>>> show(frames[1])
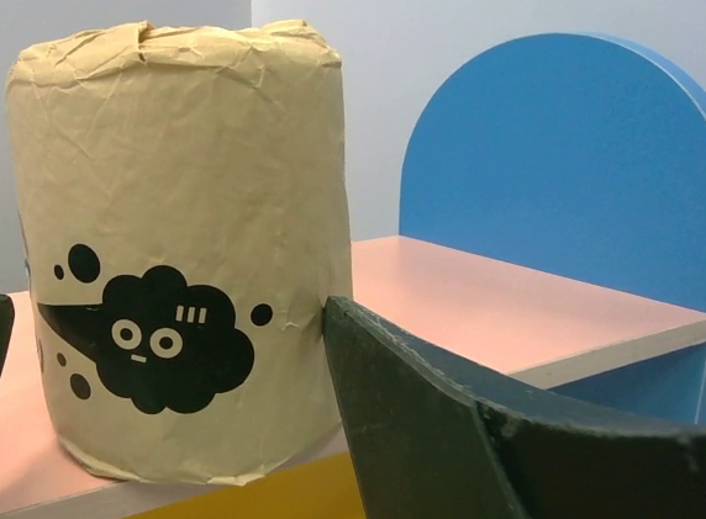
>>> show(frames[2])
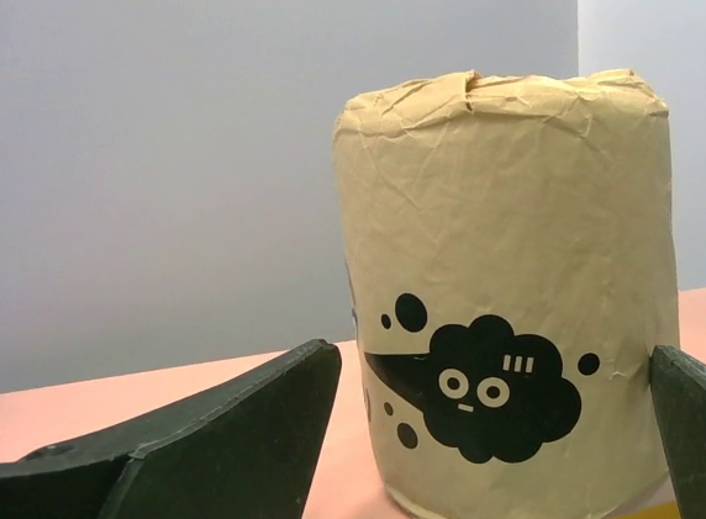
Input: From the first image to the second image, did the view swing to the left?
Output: Yes
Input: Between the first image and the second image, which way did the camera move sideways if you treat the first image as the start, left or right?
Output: Left
